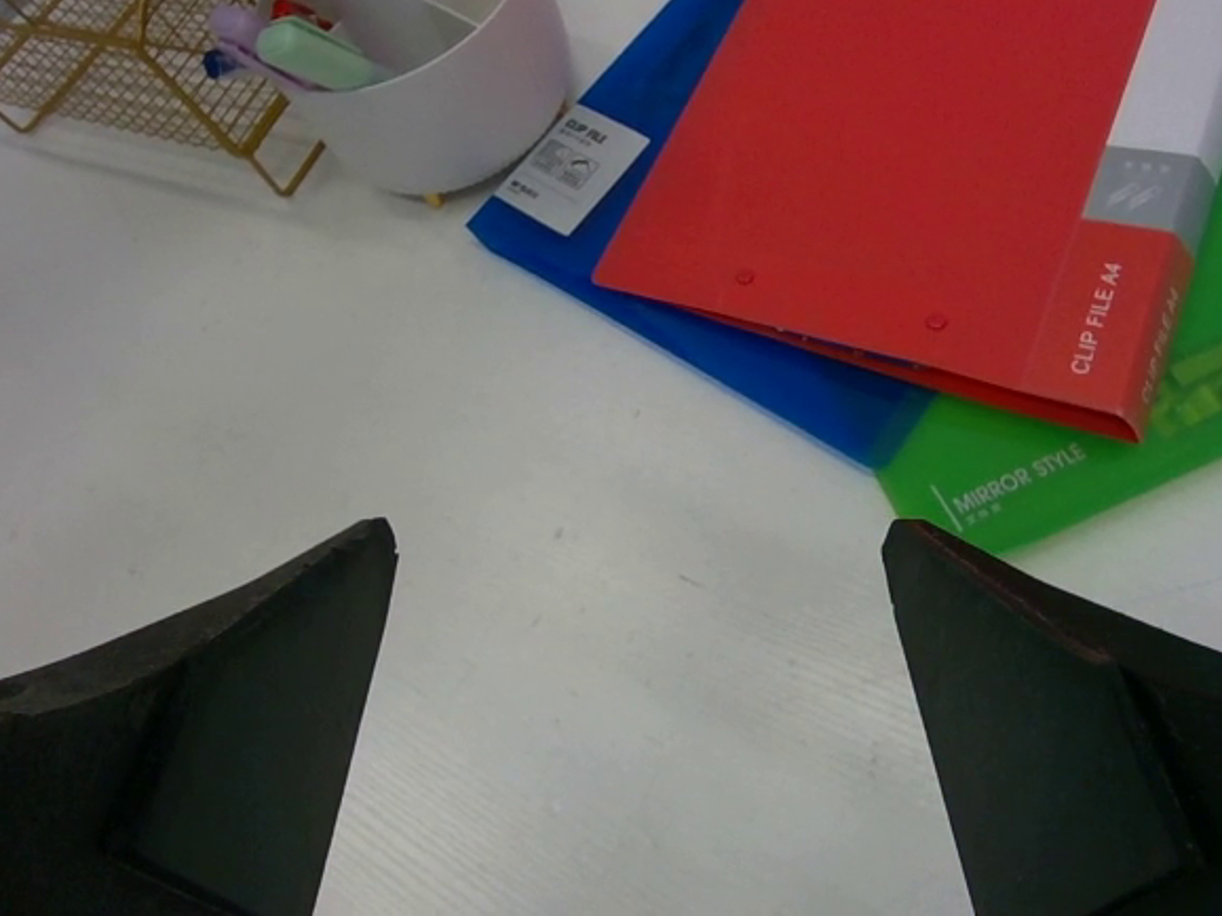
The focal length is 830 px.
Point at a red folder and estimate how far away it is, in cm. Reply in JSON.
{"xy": [940, 165], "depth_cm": 37.6}
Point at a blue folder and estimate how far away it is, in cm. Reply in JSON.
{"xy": [855, 410], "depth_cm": 34.9}
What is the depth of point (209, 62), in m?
0.354
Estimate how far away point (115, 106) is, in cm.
57.6
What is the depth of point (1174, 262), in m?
0.325
